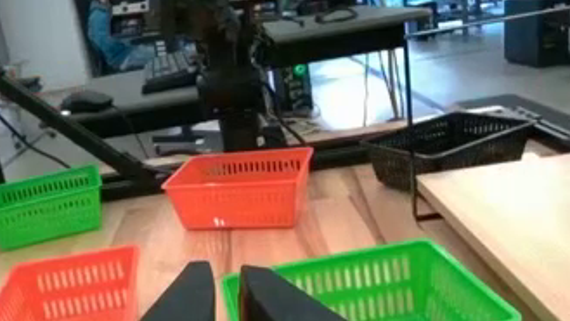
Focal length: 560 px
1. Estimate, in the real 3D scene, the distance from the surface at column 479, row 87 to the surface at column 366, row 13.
3.451 m
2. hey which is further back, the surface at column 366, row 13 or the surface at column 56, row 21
the surface at column 56, row 21
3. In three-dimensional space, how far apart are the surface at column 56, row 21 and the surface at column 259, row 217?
4.293 m
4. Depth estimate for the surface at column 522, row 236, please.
0.437 m
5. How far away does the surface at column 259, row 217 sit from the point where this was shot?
0.595 m
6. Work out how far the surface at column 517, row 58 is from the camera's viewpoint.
4.928 m
